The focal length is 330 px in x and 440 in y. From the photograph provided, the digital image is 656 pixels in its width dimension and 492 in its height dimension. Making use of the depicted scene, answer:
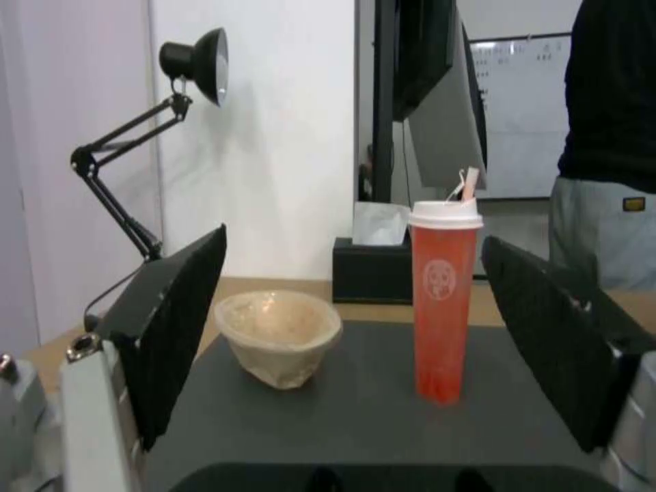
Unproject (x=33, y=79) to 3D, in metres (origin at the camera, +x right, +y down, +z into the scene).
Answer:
(-0.791, -0.341, 0.890)

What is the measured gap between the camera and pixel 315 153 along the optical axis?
865 millimetres

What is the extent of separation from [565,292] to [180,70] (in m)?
0.786

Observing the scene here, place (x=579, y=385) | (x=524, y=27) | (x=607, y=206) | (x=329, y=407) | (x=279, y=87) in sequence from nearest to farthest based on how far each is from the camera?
(x=579, y=385)
(x=329, y=407)
(x=279, y=87)
(x=607, y=206)
(x=524, y=27)

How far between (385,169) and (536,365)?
900 millimetres

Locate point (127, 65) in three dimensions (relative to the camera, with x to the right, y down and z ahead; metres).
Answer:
(-0.524, -0.361, 0.868)

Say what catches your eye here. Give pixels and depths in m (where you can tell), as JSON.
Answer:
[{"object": "cup", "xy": [443, 302], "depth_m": 0.396}, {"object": "bowl", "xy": [278, 337]}]

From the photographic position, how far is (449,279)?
15.35 inches

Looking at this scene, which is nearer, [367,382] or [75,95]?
[367,382]

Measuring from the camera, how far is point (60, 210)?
3.046 ft

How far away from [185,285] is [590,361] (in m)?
0.115

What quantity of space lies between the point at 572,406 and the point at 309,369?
0.371 metres

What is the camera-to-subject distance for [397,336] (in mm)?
589

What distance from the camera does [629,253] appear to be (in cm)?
96.2

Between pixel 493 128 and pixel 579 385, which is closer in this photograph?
pixel 579 385

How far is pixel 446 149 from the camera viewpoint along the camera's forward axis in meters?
1.833

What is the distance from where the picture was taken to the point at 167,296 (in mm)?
96

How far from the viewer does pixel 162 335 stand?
0.308ft
